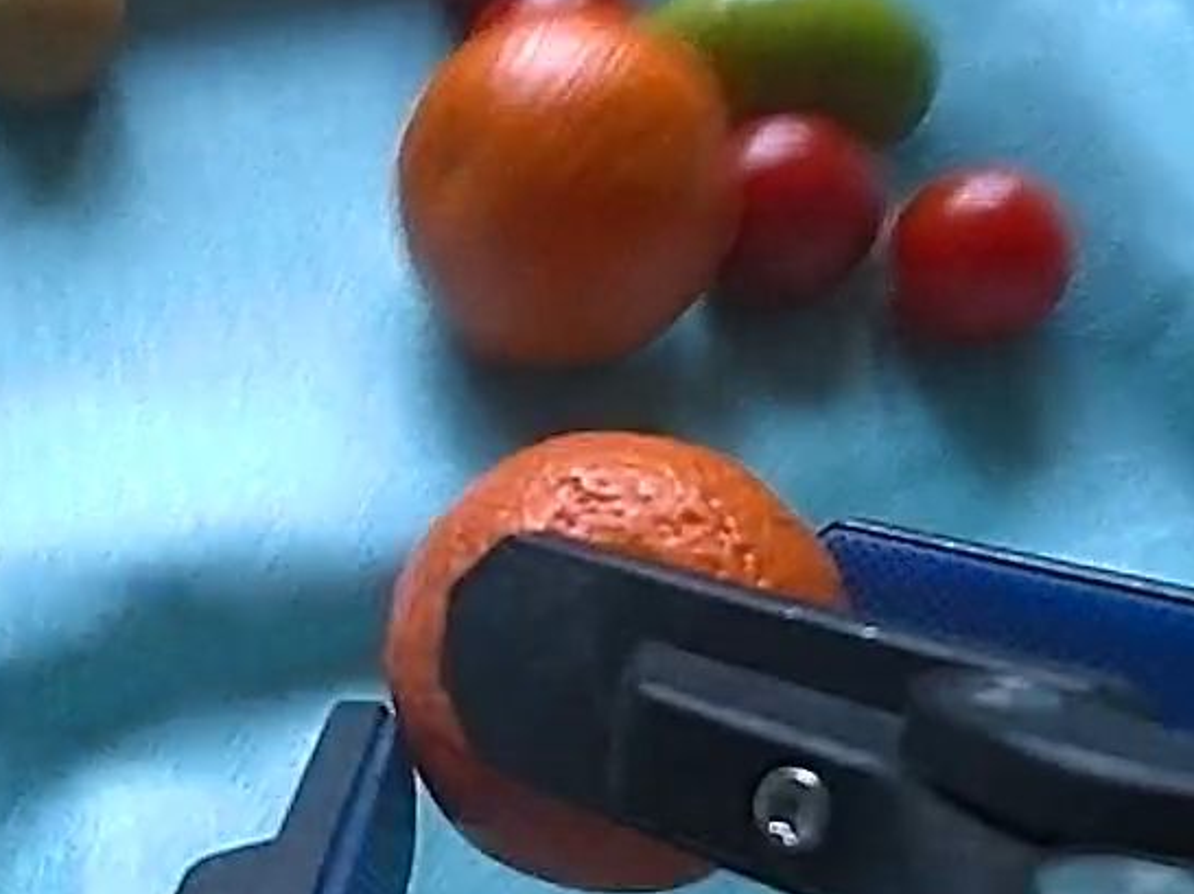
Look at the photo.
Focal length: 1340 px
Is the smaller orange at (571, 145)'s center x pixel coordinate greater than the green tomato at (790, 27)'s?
No
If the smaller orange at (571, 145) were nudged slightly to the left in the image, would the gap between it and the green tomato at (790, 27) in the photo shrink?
No
